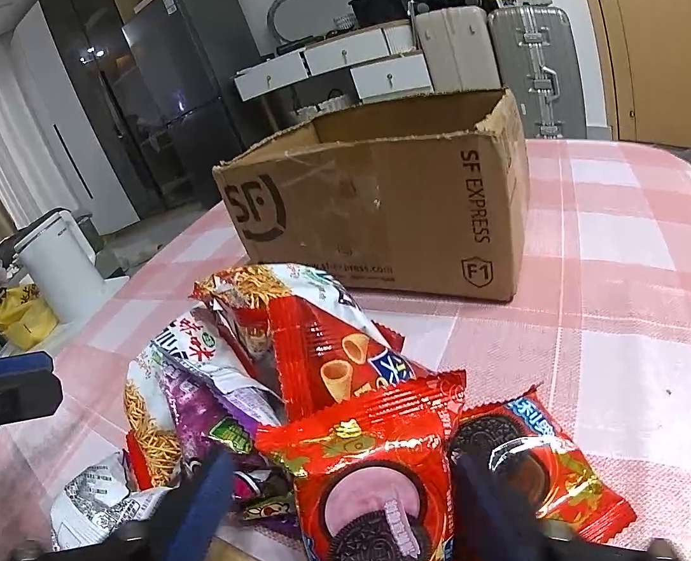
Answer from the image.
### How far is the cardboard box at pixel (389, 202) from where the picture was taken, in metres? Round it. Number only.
0.24

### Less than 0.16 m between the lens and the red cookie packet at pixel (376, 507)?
Yes

